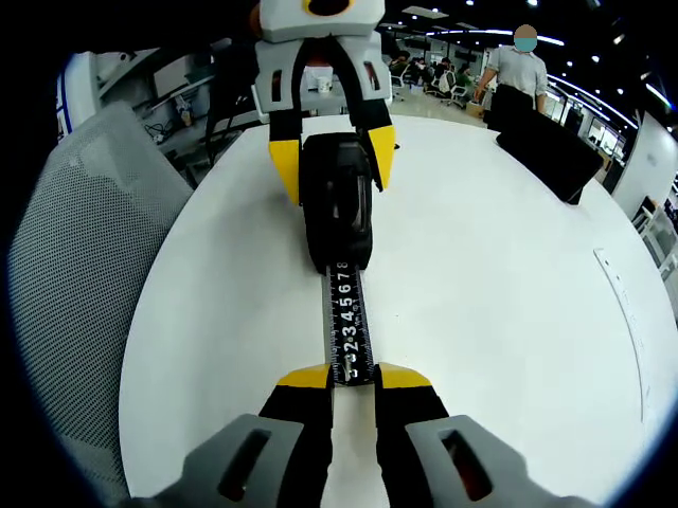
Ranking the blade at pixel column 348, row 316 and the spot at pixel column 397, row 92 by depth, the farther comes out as the spot at pixel column 397, row 92.
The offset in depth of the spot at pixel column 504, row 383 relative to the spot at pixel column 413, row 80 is -351.7 centimeters.
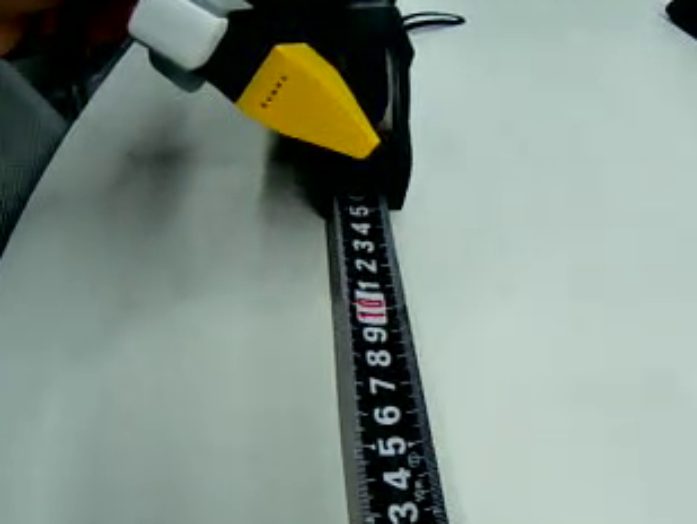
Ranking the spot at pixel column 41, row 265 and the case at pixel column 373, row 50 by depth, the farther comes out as the spot at pixel column 41, row 265.
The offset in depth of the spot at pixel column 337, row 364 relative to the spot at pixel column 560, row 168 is -6.4 centimeters.
